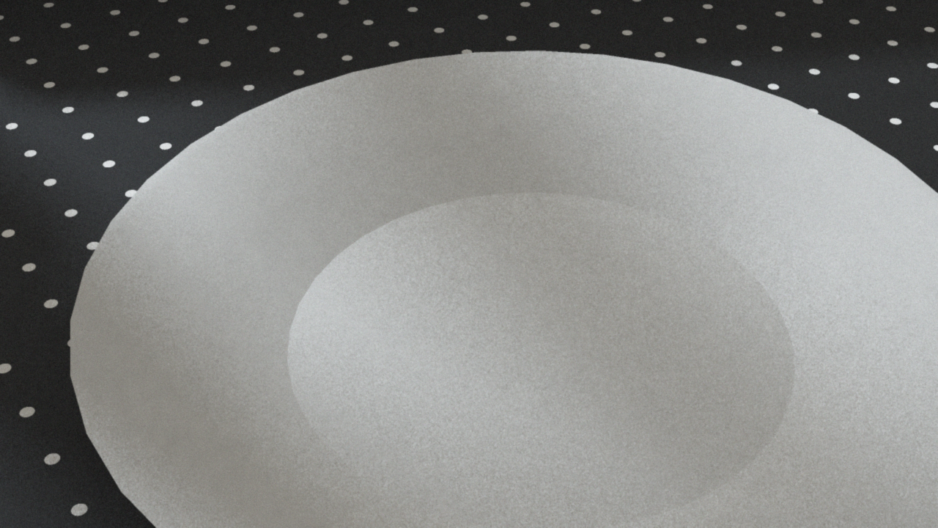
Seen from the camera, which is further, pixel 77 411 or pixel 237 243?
pixel 237 243

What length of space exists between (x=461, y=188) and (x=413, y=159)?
0.012m

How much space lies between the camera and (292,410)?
9.21 inches

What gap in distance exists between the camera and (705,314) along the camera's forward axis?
0.838 ft

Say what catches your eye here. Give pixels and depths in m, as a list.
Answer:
- plate [519,309]: 0.256 m

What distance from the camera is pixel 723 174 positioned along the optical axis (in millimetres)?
281

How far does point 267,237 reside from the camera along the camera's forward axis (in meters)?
0.265

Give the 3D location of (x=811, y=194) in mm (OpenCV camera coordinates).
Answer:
(68, -14, 271)

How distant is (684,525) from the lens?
21.1 centimetres

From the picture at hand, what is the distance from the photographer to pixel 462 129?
0.293 m

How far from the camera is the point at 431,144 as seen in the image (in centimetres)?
29.0

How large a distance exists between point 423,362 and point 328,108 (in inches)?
2.82

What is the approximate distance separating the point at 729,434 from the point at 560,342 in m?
0.036

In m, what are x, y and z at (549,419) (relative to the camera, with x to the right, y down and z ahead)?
(0.014, 0.027, 0.234)

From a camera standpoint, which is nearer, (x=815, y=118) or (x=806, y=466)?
(x=806, y=466)

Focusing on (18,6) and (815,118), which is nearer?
(815,118)

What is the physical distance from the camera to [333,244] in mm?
271

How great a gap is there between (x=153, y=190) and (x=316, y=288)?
0.037m
